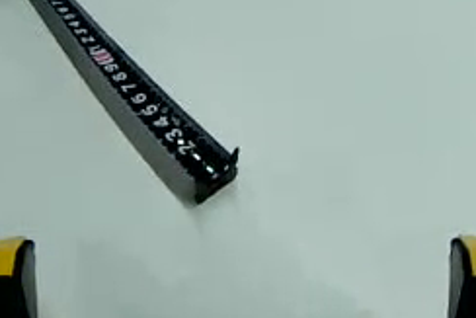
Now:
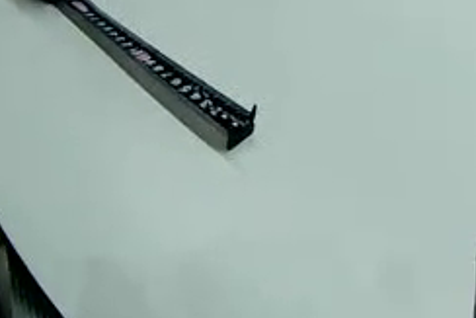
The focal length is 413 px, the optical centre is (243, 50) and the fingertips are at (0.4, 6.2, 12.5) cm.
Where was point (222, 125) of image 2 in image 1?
[191, 170]
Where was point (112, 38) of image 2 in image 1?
[72, 29]
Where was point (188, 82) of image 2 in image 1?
[155, 101]
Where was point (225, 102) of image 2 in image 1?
[199, 135]
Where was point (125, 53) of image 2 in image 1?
[84, 52]
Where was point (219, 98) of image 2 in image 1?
[192, 128]
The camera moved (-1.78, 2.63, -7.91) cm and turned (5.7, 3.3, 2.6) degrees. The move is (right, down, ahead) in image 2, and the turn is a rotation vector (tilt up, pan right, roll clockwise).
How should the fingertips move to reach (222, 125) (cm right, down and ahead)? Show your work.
In image 1: (191, 170)
Lens distortion: small
Corrected for the turn = (191, 170) rotated by (-5.7, -3.3, -2.6) degrees = (171, 220)
Shift in y = 220 - 125 = 95 px
Pixels from centre = 220 - 50 = 170 px
Depth = (focal length · move down - pixels from centre · move ahead) / shift = (413 · 2.63 - 170 · (-7.91)) / 95 = (1086.19 - (-1344.7)) / 95 = 2430.89 / 95 = 25.6 cm
Right of the camera ≈ -1.4 cm
Down from the camera ≈ 4.8 cm
From the fingertips = (right, down, depth) - fingertips = (-1.4, 4.8, 25.6) - (0.4, 6.2, 12.5) = (-1.8, -1.4, 13.1) cm
Between the fingers? no
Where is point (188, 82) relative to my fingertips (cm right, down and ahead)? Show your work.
In image 1: (155, 101)
Lens distortion: small
Corrected for the turn = (155, 101) rotated by (-5.7, -3.3, -2.6) degrees = (131, 149)
Shift in y = 149 - 82 = 67 px
Pixels from centre = 149 - 50 = 99 px
Depth = (focal length · move down - pixels from centre · move ahead) / shift = (413 · 2.63 - 99 · (-7.91)) / 67 = (1086.19 - (-783.09)) / 67 = 1869.28 / 67 = 27.9 cm
Right of the camera = (x - centre x) · depth / focal length = (188 - 243) · 27.9 / 413 = -3.7 cm
Down from the camera = (y - centre y) · depth / focal length = (82 - 50) · 27.9 / 413 = 2.2 cm
From the fingertips = (right, down, depth) - fingertips = (-3.7, 2.2, 27.9) - (0.4, 6.2, 12.5) = (-4.1, -4.0, 15.4) cm
Between the fingers? no
